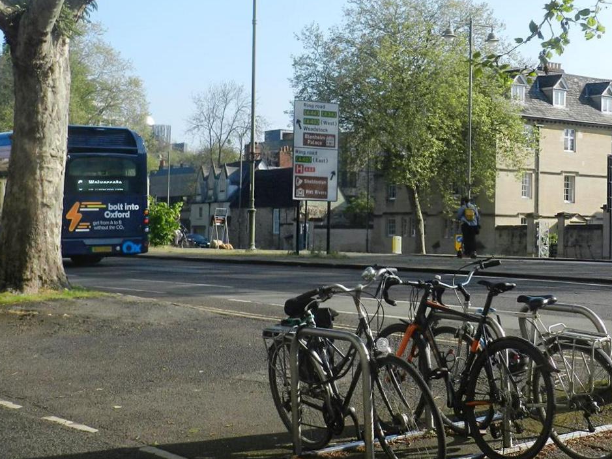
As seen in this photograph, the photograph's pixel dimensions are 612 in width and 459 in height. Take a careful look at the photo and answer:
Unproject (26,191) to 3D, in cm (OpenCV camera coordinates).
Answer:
(-421, -57, 1466)

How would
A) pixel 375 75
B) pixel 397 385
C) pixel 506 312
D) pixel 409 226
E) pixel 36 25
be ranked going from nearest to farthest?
1. pixel 397 385
2. pixel 506 312
3. pixel 36 25
4. pixel 375 75
5. pixel 409 226

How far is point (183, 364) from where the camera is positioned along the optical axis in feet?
31.4

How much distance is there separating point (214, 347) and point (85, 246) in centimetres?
1613

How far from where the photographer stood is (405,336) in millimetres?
6161

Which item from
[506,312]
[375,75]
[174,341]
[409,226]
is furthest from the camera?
[409,226]

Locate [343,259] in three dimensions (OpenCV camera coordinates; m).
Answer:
(1.25, 1.00, 32.09)

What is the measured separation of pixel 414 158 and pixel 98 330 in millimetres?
41491

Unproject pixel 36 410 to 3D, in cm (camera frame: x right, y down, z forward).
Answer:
(-205, 138, 745)

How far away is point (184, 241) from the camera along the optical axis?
2631 inches

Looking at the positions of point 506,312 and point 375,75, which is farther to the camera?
point 375,75

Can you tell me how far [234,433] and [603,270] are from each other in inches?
855

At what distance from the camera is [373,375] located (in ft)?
18.2

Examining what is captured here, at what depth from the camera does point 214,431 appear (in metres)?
6.74

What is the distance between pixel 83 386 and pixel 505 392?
4100 millimetres

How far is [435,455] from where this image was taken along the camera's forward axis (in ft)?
17.6

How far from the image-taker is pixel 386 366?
5528 mm

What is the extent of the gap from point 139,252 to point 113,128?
3.49m

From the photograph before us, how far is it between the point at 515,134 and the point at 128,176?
3444 centimetres

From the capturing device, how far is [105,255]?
26365 millimetres

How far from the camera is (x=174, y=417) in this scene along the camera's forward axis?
7199 millimetres

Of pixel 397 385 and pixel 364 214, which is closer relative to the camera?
pixel 397 385

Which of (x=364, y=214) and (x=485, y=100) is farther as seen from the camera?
(x=364, y=214)
